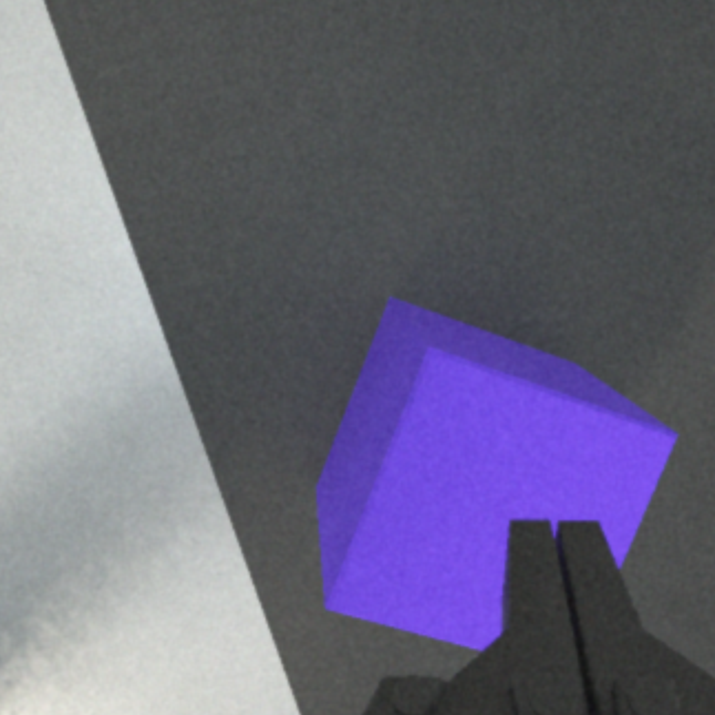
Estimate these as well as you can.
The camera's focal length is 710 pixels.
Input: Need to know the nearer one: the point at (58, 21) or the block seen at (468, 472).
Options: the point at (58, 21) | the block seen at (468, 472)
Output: the block seen at (468, 472)
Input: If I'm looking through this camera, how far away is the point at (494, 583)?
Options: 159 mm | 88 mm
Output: 159 mm
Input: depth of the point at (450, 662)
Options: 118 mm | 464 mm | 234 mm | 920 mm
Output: 234 mm
